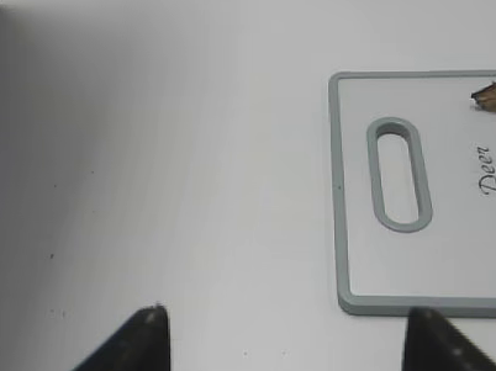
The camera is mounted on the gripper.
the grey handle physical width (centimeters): 4.1
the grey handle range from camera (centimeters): 47.7
